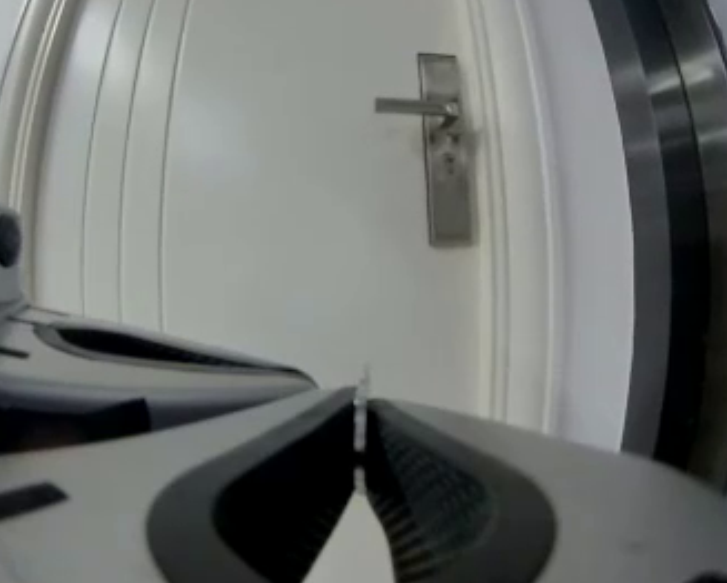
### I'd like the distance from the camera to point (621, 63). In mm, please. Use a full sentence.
In camera coordinates, point (621, 63) has a depth of 427 mm.

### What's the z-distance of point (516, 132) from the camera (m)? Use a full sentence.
Point (516, 132) appears at a camera distance of 0.45 m.

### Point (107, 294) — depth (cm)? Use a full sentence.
From where the picture was taken, point (107, 294) is about 47 cm away.

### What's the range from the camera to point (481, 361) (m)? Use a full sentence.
Point (481, 361) has a depth from the camera of 0.53 m.

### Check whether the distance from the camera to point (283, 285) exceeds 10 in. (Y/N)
Y

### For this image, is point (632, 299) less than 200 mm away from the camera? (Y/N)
N

